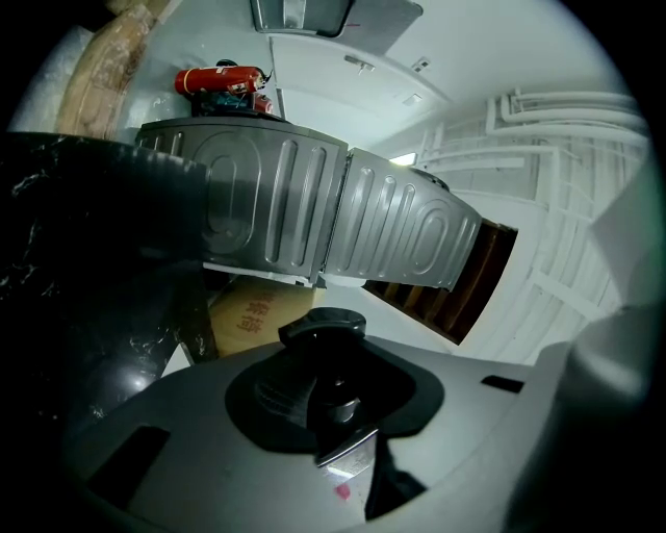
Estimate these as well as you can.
[INFO] Euclidean the surface at (304, 179)–the surface at (427, 184) (centimeters): 48
[INFO] Euclidean the surface at (188, 270)–the surface at (247, 245) (centimeters): 30
[INFO] Euclidean the surface at (410, 130)–the surface at (416, 193) (centimeters): 254
[INFO] the surface at (188, 270) camera distance (centimeters): 22
[INFO] farther from lens, the surface at (410, 130) or the surface at (247, 245): surface at (410, 130)
[INFO] the surface at (304, 179) camera depth (centimeters): 46
